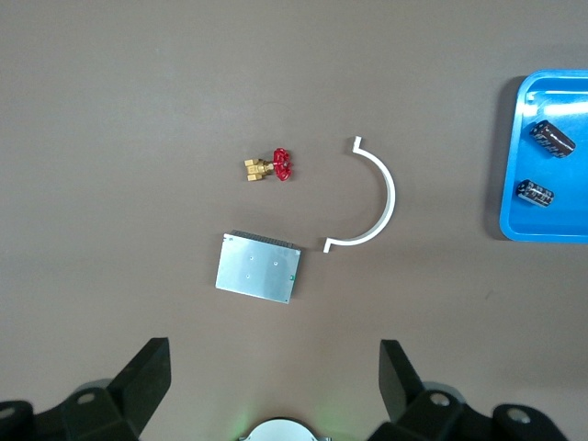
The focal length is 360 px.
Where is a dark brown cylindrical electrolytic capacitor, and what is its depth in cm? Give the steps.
Position in the image: (546, 133)
Edge pixels: (535, 126), (570, 153)
Apparent size = √((570 − 535)² + (153 − 126)²) = 44 px
Actual size ≈ 6.8 cm
Distance = focal length × actual size ÷ apparent size = 360 × 6.8 ÷ 44 = 55.6 cm
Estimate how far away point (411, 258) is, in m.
0.62
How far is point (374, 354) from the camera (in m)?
0.66
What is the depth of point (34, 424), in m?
0.10
